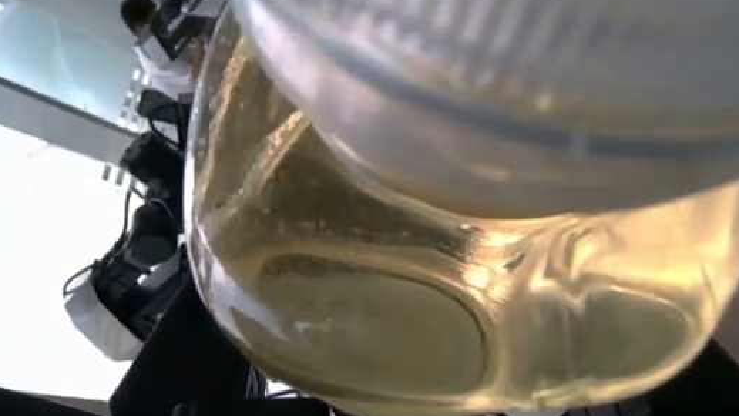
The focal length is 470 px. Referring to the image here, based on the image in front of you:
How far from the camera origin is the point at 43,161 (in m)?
2.116

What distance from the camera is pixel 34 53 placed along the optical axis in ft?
8.168

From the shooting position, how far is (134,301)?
1.803 ft

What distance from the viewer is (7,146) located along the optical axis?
2.060 meters

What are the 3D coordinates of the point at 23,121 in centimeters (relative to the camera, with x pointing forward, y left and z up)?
(219.1, 168.1, 41.9)

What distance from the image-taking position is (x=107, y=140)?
7.821 feet

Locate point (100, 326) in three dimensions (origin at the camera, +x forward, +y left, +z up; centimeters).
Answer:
(54.2, 31.8, -14.1)

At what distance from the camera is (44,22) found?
272.3 centimetres

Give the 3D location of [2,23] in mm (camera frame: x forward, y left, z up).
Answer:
(2515, 2063, 1037)

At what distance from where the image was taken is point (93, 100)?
2.498 m

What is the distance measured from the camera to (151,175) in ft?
1.678

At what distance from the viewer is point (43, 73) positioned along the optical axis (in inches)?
95.27

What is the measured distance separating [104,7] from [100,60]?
359 millimetres
